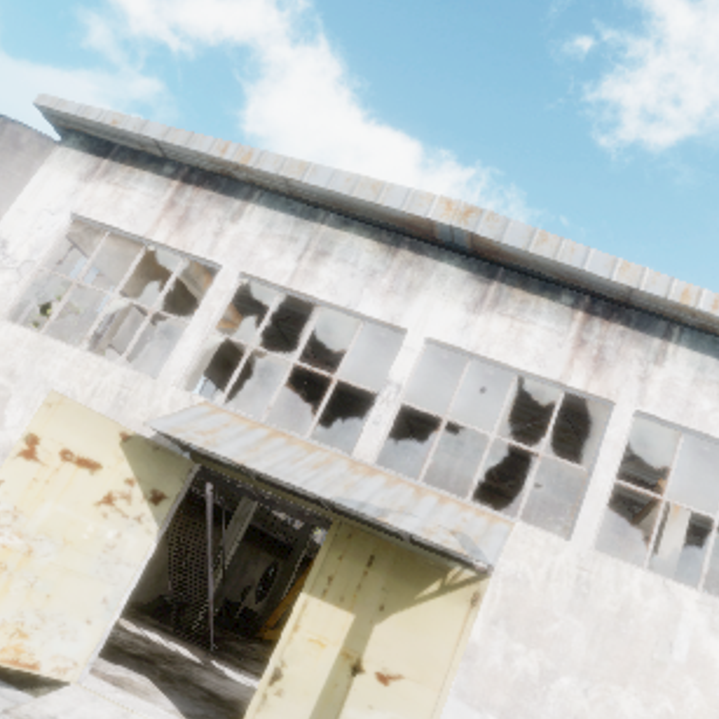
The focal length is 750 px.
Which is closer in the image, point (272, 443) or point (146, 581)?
point (272, 443)

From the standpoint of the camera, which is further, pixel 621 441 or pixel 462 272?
pixel 462 272

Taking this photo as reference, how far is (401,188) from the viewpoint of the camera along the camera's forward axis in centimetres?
1484

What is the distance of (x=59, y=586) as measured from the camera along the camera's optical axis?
1279 cm

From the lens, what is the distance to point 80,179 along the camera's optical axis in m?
17.0

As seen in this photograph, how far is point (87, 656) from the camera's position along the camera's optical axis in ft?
43.1

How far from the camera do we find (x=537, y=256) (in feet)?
45.4

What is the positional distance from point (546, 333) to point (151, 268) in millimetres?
12315

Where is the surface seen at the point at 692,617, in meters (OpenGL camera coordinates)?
(5.37, -4.12, -11.64)

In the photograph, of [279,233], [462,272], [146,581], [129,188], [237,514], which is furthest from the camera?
[146,581]

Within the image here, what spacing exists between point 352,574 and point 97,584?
13.6 ft

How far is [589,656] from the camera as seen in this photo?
38.5 feet

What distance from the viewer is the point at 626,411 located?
1303 centimetres

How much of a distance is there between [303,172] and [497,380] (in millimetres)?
8858

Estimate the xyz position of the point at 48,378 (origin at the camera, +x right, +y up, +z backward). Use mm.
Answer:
(-5804, -301, -15297)

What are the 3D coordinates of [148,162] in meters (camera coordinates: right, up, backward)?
(-4.47, 4.34, -16.91)

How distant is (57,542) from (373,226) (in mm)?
8061

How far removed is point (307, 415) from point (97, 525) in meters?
15.5

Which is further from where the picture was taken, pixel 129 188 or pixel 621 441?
pixel 129 188

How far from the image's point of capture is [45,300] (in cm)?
3310

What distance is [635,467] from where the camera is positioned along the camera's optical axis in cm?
2252

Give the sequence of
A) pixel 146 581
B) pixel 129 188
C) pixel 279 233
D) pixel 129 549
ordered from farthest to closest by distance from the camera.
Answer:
pixel 146 581 → pixel 129 188 → pixel 279 233 → pixel 129 549

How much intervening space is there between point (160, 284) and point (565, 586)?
14.9 meters
